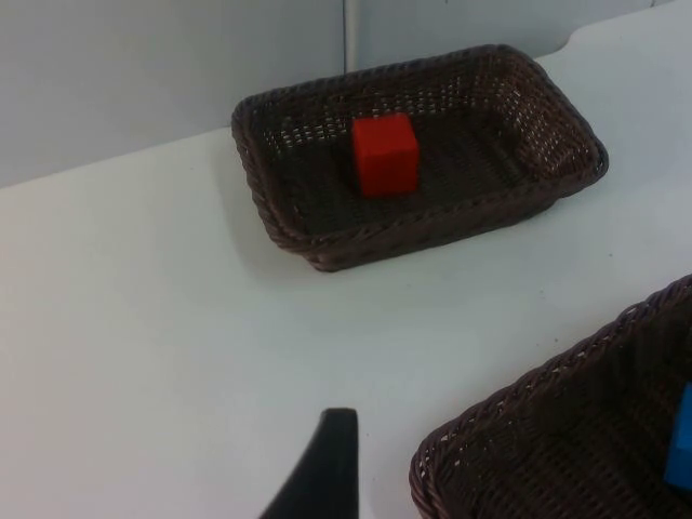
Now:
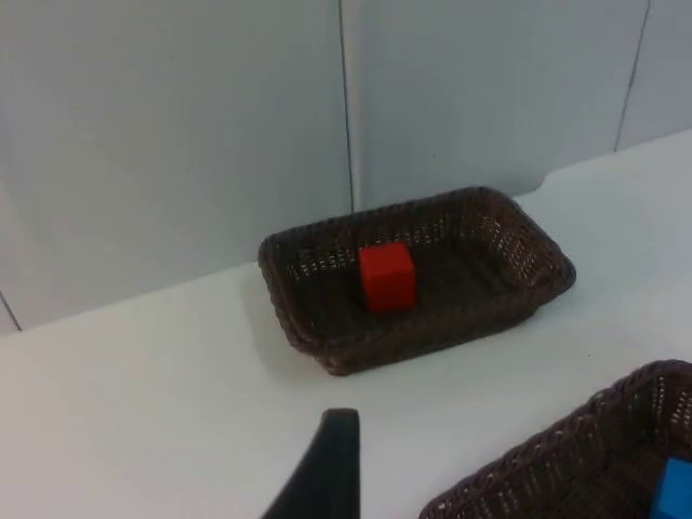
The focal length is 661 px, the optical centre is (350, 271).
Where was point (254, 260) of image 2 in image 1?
[228, 126]
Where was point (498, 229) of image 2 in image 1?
[518, 100]
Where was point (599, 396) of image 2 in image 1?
[630, 312]
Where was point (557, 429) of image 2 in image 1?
[579, 351]
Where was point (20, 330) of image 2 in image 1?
out of view
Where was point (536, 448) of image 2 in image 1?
[555, 372]
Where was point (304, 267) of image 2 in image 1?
[286, 138]
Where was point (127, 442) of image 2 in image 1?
[80, 342]
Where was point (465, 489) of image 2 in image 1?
[471, 419]
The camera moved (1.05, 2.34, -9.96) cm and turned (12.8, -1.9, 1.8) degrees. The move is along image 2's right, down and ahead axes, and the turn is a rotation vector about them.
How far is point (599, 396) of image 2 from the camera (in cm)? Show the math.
Match in image 1: (630, 312)
Lens distortion: small
Corrected for the turn = (630, 312) rotated by (-12.8, 1.9, -1.8) degrees = (671, 457)
Disparity in x = 671 − 599 = 72 px
Pixels from centre = 671 − 350 = 321 px
Depth = (focal length × move right − pixels from centre × move ahead) ÷ disparity = (661 × 1.05 − 321 × (-9.96)) ÷ 72 = (694.05 − (-3197.16)) ÷ 72 = 3891.21 ÷ 72 = 54.0 cm
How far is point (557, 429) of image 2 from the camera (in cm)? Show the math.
Match in image 1: (579, 351)
Lens distortion: small
Corrected for the turn = (579, 351) rotated by (-12.8, 1.9, -1.8) degrees = (622, 501)
Disparity in y = 501 − 429 = 72 px
Pixels from centre = 501 − 271 = 230 px
Depth = (focal length × move down − pixels from centre × move ahead) ÷ disparity = (661 × 2.34 − 230 × (-9.96)) ÷ 72 = (1546.74 − (-2290.8)) ÷ 72 = 3837.54 ÷ 72 = 53.3 cm
